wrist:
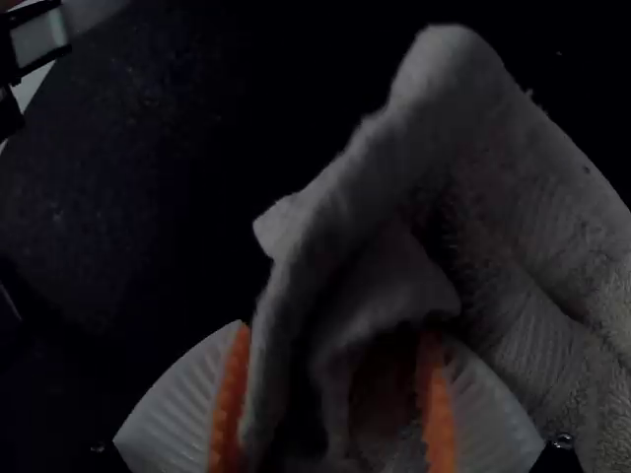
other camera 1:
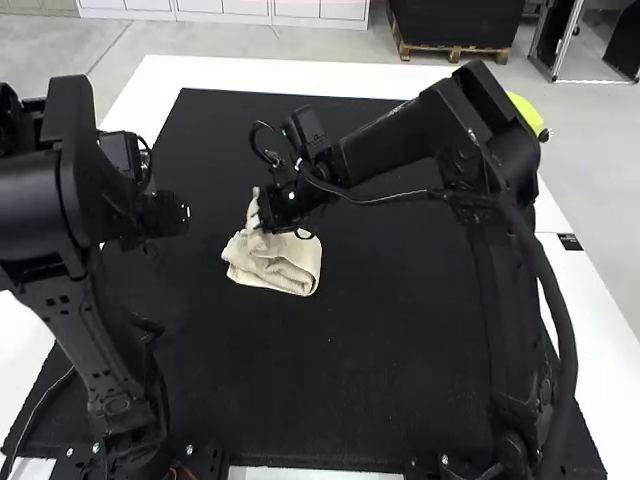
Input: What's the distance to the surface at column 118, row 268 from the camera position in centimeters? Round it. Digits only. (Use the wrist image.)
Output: 27
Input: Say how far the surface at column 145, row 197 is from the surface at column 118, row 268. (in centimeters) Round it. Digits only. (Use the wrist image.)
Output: 4
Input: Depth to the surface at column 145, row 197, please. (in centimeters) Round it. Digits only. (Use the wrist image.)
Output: 27
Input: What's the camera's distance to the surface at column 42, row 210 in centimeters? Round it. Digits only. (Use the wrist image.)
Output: 32
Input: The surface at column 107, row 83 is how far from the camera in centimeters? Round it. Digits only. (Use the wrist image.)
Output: 31
